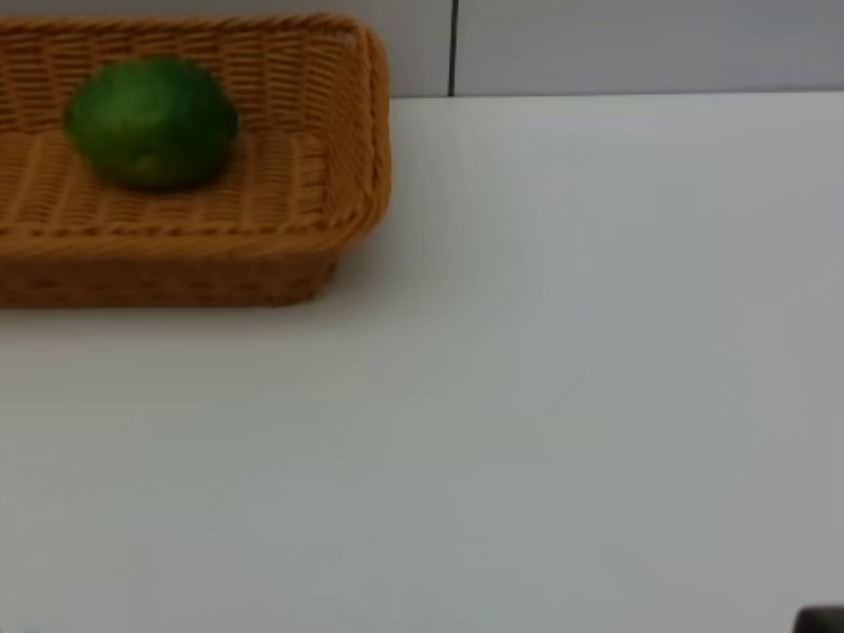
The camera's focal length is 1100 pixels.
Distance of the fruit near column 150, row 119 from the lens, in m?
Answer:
0.578 m
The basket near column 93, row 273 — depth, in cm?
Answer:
52.4 cm
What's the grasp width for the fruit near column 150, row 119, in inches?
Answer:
3.6 in
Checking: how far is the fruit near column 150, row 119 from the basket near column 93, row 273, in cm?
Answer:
10.2 cm
